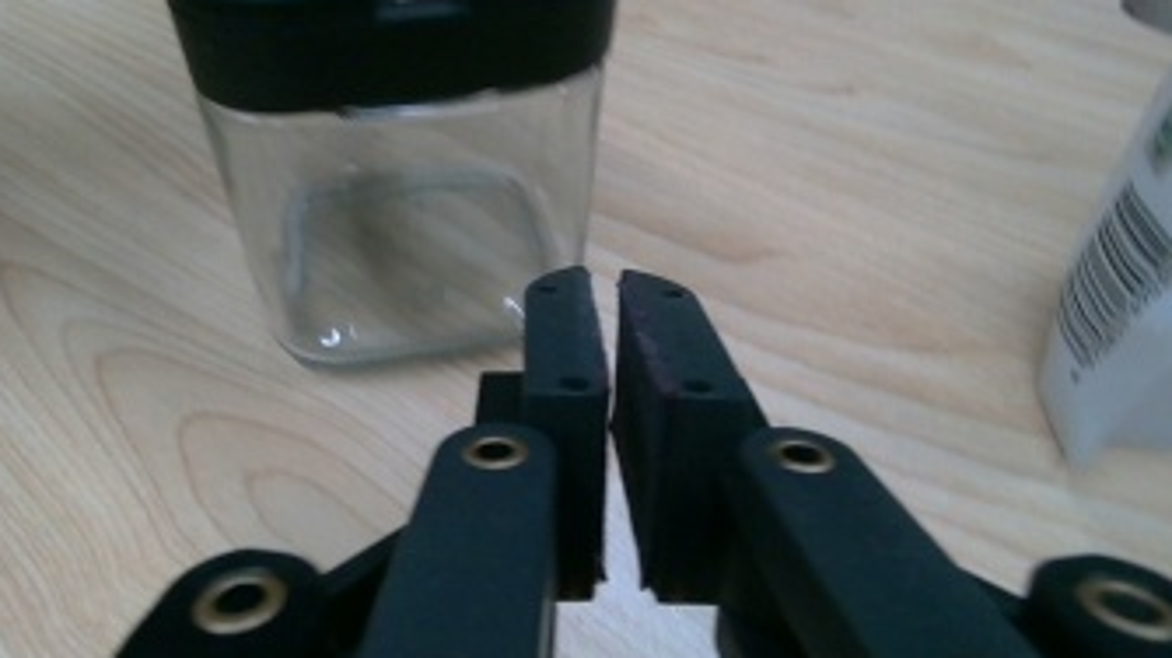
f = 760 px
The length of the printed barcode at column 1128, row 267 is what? approx. 29 millimeters
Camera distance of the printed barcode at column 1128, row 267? approx. 146 millimeters
